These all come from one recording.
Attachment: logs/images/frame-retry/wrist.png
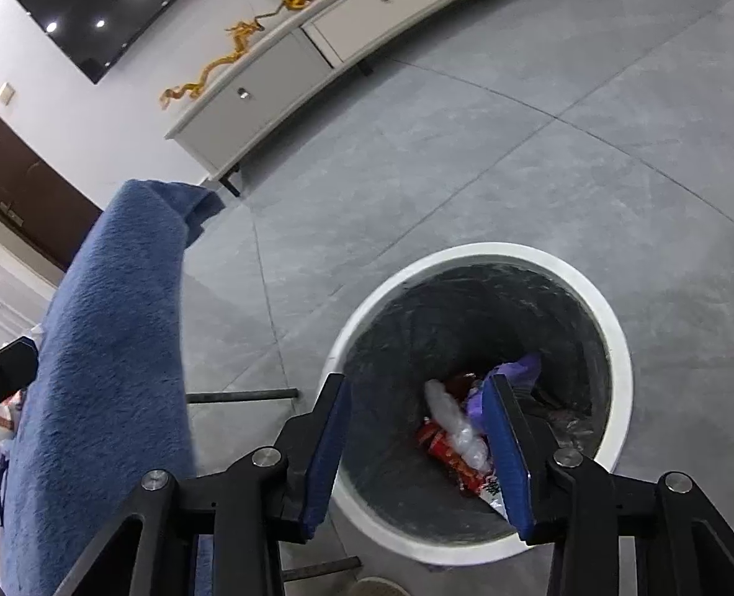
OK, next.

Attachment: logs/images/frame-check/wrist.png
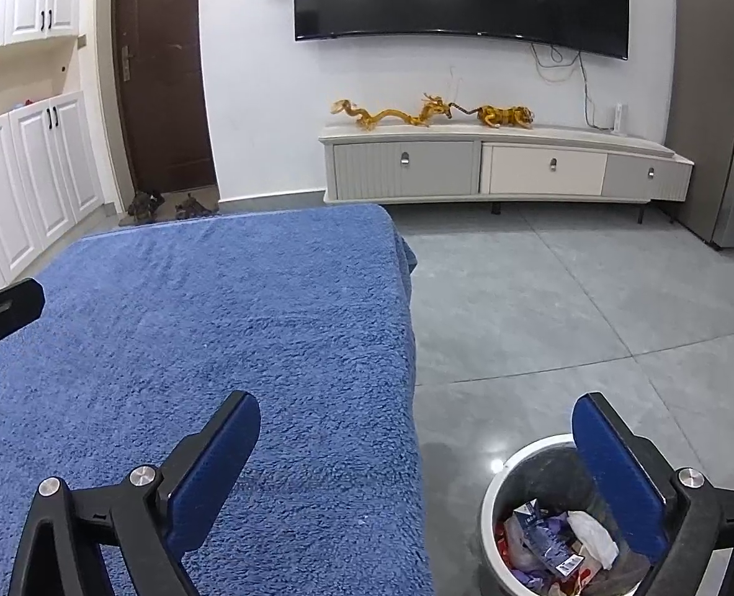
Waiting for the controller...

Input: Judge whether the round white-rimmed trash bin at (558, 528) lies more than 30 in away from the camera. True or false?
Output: false
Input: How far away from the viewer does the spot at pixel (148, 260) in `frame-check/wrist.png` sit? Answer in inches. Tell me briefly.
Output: Approximately 18.7 in.
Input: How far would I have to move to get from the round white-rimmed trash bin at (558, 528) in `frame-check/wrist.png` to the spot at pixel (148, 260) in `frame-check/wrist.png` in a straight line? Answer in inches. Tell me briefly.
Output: Best guess: 27.1 in.
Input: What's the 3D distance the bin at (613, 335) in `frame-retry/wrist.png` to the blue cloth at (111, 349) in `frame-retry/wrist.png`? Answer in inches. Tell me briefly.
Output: Around 14.3 in.
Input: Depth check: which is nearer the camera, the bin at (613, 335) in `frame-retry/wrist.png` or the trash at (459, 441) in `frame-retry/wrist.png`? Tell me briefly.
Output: That would be the bin.
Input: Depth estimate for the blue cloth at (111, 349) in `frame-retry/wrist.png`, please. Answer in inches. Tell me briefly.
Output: About 10.0 in from the camera.
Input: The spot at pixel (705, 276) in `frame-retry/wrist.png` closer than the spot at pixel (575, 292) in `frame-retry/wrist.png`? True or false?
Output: false
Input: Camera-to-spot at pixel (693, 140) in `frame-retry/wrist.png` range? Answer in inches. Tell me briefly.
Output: About 18.1 in from the camera.
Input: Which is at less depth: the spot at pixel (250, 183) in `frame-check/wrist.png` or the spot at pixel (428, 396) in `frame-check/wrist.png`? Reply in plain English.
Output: The spot at pixel (428, 396) in `frame-check/wrist.png`, by the look of it.
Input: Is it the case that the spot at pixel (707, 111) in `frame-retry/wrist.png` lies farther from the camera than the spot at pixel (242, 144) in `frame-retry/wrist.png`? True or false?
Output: false
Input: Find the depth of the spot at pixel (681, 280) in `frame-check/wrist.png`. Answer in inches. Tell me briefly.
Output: It's roughly 44.1 in from the lens.
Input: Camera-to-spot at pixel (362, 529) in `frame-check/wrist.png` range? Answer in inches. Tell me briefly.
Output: 7.3 in.
